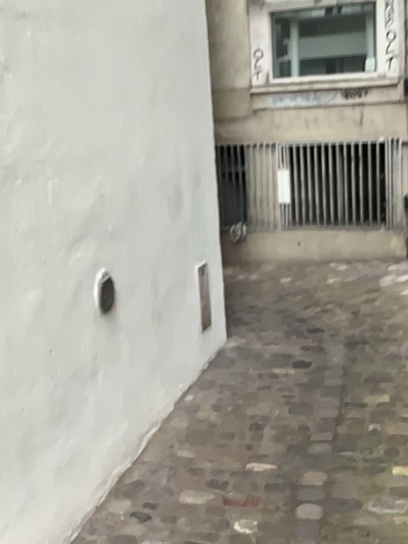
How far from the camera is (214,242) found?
4.69 metres

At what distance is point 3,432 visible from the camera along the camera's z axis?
8.53 feet

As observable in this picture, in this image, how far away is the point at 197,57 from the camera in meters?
4.41

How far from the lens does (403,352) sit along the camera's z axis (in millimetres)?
4357

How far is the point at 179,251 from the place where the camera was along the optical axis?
4107mm

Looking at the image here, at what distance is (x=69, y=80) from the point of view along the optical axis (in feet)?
9.90

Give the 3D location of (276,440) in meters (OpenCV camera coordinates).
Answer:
(0.27, 0.64, 3.56)

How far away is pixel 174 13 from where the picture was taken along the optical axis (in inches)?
161

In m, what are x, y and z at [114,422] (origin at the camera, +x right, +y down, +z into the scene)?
(-0.32, 0.54, 3.34)

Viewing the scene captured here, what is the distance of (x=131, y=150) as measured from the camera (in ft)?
11.6

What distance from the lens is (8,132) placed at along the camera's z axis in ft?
8.64
